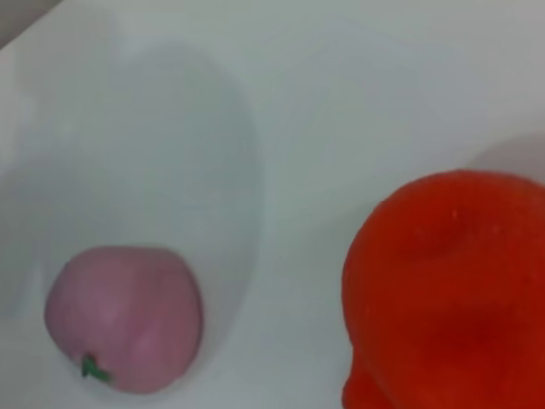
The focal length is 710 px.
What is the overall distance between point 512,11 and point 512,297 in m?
0.109

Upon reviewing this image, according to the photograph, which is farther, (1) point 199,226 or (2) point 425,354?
(1) point 199,226

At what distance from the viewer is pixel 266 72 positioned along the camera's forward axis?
29.6 cm

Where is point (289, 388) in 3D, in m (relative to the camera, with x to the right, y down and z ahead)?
(0.006, 0.068, 0.263)

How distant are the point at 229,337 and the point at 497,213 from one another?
14.2 cm

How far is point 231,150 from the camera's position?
0.303 meters

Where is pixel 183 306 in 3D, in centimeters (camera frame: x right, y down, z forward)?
(-3.6, 4.1, 28.6)

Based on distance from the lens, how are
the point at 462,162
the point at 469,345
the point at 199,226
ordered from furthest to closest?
1. the point at 199,226
2. the point at 462,162
3. the point at 469,345

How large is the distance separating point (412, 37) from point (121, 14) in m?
0.175

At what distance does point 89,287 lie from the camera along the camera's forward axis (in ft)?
0.908

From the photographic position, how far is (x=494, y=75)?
0.231 m

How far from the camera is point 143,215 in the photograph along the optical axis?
33.3 centimetres

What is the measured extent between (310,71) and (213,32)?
63 millimetres

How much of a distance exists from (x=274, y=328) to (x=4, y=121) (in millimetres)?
243

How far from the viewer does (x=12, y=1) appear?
45.0cm

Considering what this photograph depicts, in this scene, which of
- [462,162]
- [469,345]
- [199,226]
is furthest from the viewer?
[199,226]

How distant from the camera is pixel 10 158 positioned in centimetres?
41.6

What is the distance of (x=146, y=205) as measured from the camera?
333 millimetres

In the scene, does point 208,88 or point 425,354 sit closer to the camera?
point 425,354

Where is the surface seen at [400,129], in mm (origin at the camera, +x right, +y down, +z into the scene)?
(44, -26, 250)

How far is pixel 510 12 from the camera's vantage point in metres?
0.231

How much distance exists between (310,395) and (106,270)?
0.092 metres

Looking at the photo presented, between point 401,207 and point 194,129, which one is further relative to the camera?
point 194,129
